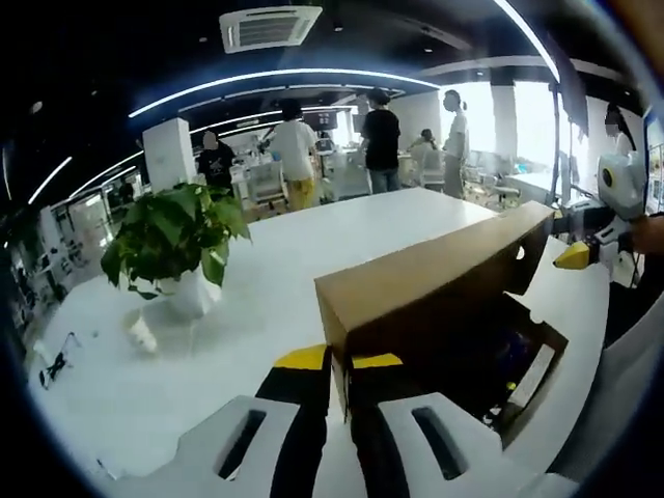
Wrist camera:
The potted plant at (174, 237) — depth (centimetres)?
=> 27 centimetres.
Compute the depth of the white table at (341, 233) in camera coordinates. Report lengths in centimetres.
=> 74 centimetres.
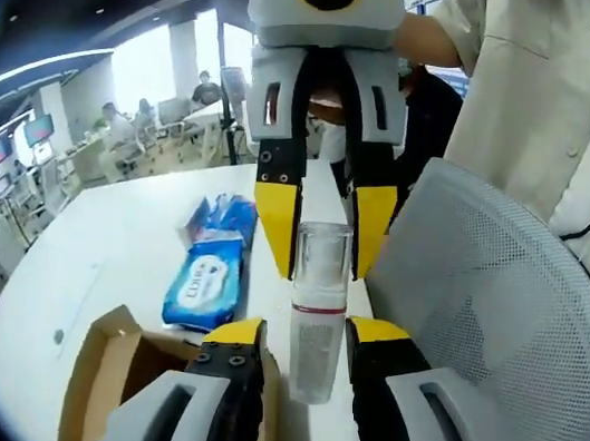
The spot at (496, 192) — depth (centimetres)?
=> 18 centimetres.
Compute the depth of the blue soft wipes pack at (205, 278) in camera coordinates. Report lengths in centimetres.
=> 35 centimetres.
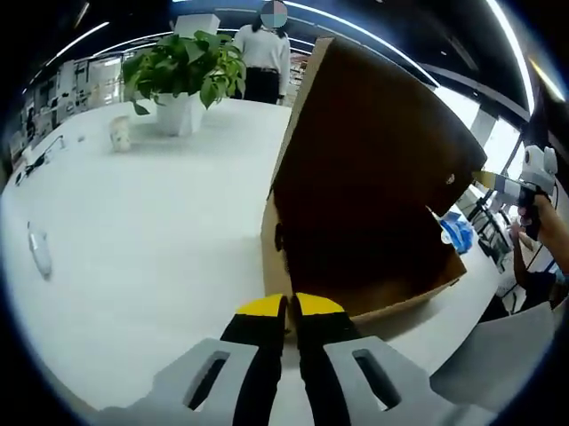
The spot at (388, 205) — depth (centimetres)?
=> 25 centimetres.
Compute the depth of the cardboard shoe box at (356, 297) in camera coordinates. Report lengths in centimetres.
=> 21 centimetres.
